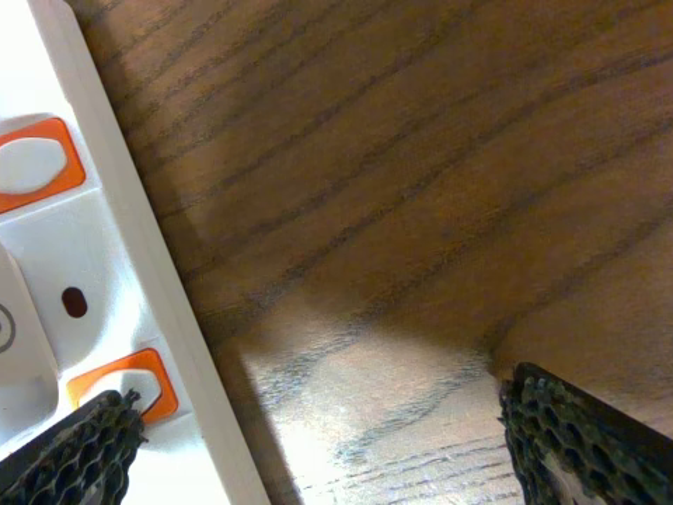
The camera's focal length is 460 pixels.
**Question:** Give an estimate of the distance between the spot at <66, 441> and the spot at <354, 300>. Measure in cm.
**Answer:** Just about 6.5 centimeters.

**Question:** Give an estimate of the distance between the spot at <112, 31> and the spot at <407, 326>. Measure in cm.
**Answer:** Just about 10.3 centimeters.

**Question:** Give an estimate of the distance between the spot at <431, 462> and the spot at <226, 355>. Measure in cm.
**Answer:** Just about 5.7 centimeters.

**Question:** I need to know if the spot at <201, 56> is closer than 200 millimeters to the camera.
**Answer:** Yes.

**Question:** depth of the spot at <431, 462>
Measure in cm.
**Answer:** I'd estimate 11.3 centimeters.

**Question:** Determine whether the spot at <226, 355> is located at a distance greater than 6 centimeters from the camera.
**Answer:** Yes.

